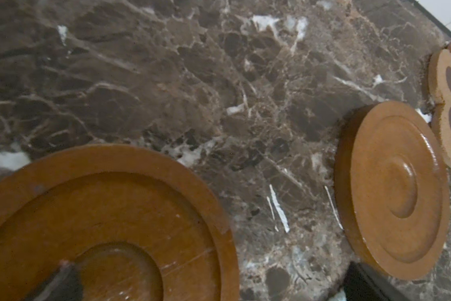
**does the gripper's pointing line pass within 0.02m of the brown disc located at (108, 206)**
nope

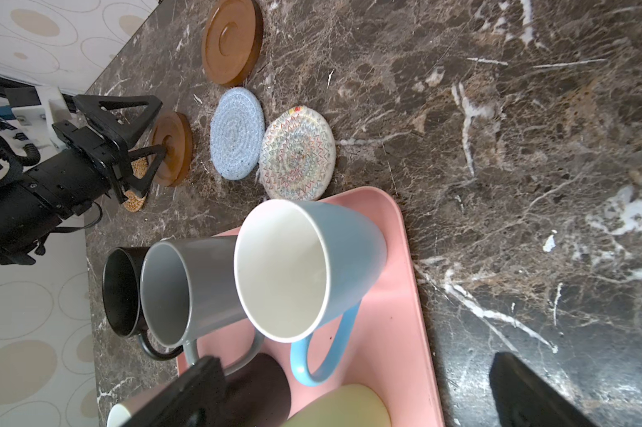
**does the gripper's pointing line pass within 0.03m of the light blue cup located at (309, 258)**
nope

